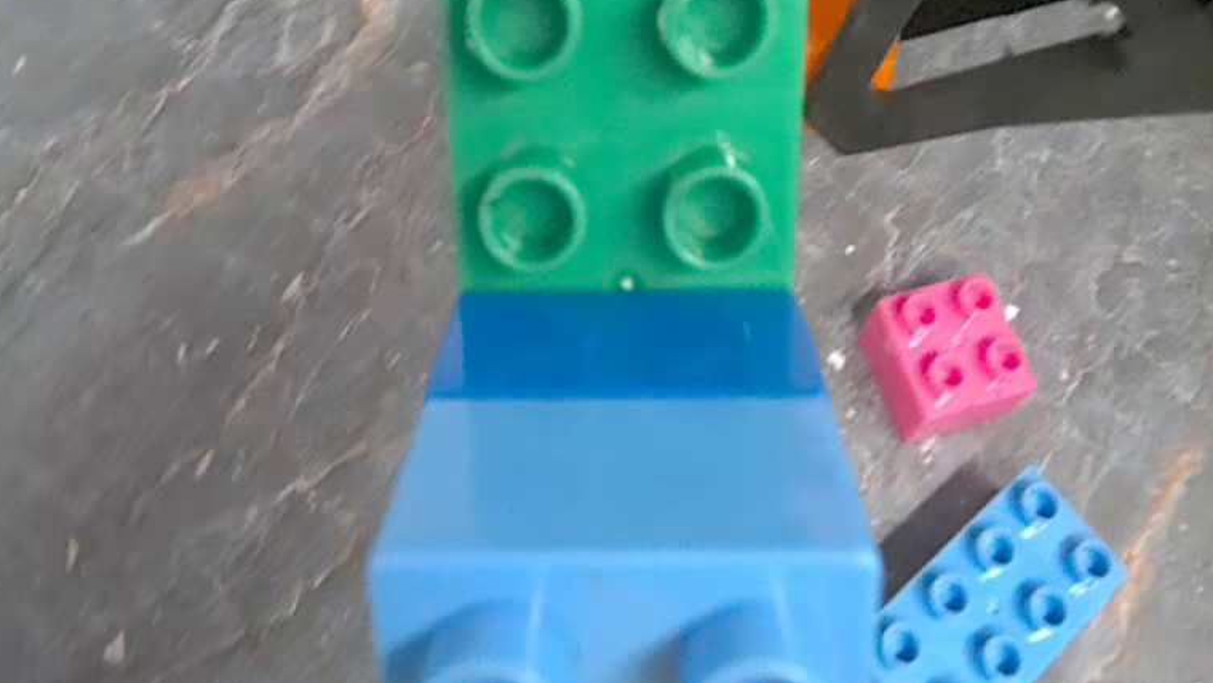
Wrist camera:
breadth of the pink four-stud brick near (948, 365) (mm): 35
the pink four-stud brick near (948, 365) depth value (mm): 266
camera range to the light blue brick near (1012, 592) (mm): 244
